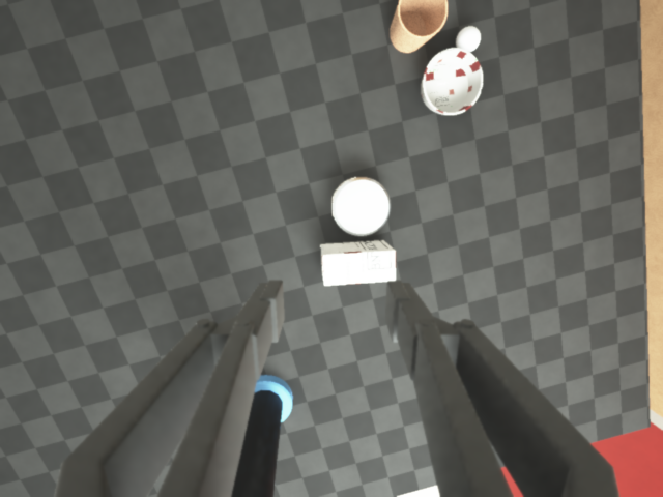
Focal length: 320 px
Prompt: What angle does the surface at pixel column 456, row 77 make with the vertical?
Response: 90°

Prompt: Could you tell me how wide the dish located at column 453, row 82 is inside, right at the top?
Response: 8 cm

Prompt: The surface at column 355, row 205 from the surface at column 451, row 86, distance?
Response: 22 cm

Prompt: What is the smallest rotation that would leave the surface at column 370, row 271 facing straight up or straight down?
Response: 0°

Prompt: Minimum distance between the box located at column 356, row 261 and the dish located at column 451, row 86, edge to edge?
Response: 20 cm

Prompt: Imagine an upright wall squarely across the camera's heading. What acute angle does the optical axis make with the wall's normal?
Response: 77°

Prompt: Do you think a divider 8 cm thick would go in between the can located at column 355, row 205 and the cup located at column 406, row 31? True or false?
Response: true

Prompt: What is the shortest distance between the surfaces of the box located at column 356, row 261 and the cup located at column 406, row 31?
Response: 27 cm

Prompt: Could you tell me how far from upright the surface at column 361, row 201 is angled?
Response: 90°

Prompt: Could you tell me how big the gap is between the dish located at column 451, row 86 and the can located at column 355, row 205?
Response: 12 cm

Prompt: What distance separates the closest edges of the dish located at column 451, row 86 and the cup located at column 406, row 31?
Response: 2 cm

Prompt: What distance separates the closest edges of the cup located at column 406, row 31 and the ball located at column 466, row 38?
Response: 4 cm

